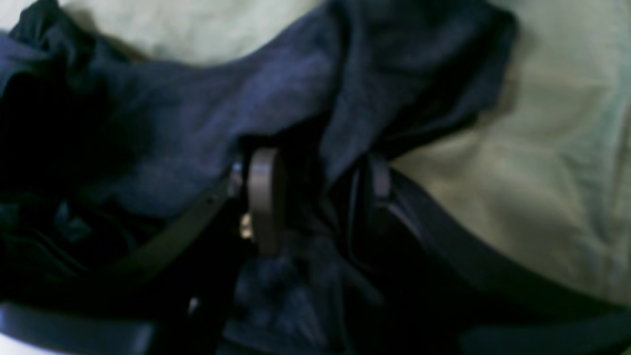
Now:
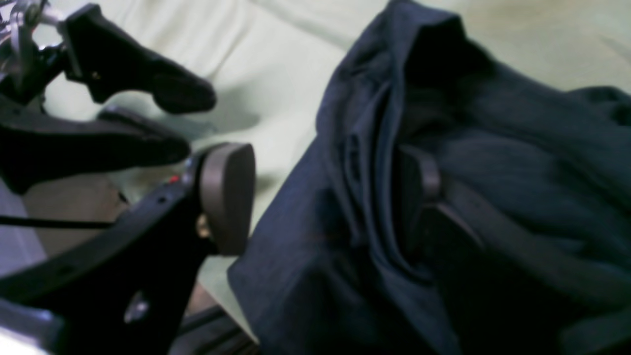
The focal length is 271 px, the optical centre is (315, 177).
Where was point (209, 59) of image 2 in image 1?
out of view
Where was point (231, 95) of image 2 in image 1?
out of view
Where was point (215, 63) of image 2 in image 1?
out of view
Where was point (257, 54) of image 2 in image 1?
out of view
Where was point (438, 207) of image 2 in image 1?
on the gripper
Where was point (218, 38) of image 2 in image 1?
out of view
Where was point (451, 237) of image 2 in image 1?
on the gripper
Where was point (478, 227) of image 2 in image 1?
on the gripper
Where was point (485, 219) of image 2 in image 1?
on the gripper
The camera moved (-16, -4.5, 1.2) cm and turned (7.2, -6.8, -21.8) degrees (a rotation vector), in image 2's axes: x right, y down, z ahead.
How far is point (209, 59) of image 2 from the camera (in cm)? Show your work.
In image 1: out of view, so can't triangulate
Estimated depth ≈ 24.1 cm
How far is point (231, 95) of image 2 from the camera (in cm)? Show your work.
In image 1: out of view, so can't triangulate
Estimated depth ≈ 22.6 cm
